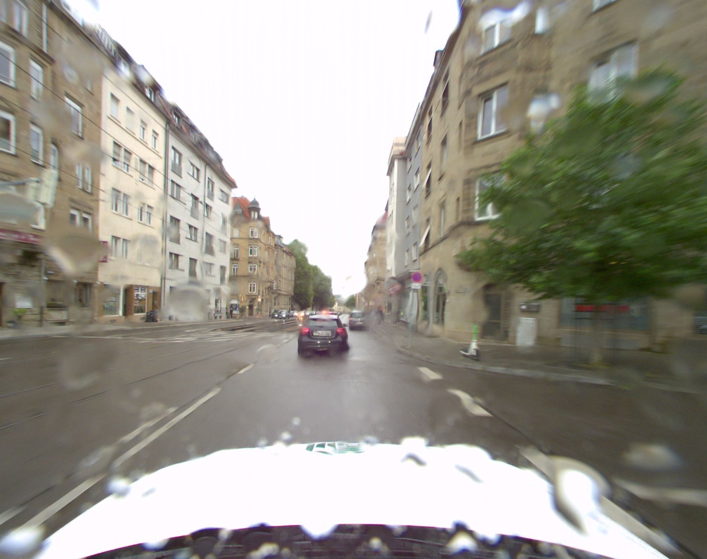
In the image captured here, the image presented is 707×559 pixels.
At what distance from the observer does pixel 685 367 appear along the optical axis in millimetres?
9377

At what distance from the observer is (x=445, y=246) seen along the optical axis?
1876 cm

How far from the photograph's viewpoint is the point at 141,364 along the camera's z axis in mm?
9083

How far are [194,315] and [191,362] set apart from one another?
109 ft

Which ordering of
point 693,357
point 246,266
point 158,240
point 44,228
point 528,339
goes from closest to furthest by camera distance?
point 693,357 → point 528,339 → point 44,228 → point 158,240 → point 246,266

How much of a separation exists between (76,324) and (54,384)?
20154 mm

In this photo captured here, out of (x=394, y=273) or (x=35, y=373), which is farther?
(x=394, y=273)

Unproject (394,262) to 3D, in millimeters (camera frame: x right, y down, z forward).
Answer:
(3657, -1426, 33435)

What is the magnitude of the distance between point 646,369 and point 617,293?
2215 millimetres

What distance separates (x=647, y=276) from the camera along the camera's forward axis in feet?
24.8

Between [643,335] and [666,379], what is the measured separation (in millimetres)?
5181

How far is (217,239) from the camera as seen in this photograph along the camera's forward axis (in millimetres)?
46238

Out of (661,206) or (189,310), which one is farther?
(189,310)

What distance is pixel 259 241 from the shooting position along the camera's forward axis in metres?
67.0

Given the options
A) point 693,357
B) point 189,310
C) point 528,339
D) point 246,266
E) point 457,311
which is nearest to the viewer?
point 693,357

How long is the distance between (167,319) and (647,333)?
116 ft

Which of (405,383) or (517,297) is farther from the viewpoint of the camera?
(517,297)

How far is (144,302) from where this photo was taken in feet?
99.5

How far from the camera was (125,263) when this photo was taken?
1072 inches

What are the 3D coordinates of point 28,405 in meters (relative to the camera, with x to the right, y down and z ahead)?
(-5.14, 1.95, 5.05)

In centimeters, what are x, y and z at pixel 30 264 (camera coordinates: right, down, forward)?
(-1828, -83, 1875)

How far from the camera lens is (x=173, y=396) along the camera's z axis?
5869mm

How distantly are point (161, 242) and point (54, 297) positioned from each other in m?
12.8
